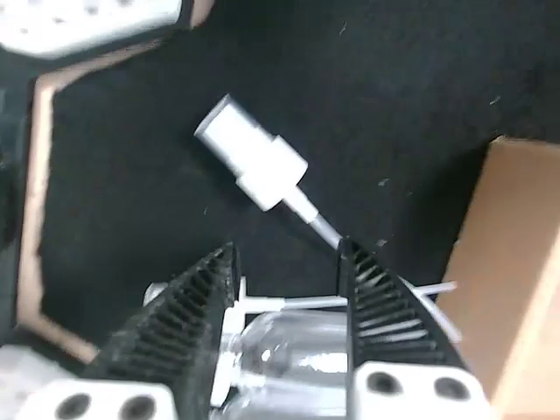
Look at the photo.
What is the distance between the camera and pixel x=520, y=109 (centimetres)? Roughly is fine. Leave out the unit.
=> 18
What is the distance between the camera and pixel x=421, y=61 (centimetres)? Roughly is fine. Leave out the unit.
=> 16
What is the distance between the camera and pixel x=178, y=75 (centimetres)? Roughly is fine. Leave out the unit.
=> 15
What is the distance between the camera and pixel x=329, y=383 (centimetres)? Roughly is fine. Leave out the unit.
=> 19
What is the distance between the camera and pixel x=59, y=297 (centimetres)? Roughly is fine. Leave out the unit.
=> 16
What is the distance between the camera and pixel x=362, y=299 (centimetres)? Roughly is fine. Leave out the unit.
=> 10
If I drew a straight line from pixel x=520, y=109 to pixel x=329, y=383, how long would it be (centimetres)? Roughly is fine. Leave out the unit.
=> 15
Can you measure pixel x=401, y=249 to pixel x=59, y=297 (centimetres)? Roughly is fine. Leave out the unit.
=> 15
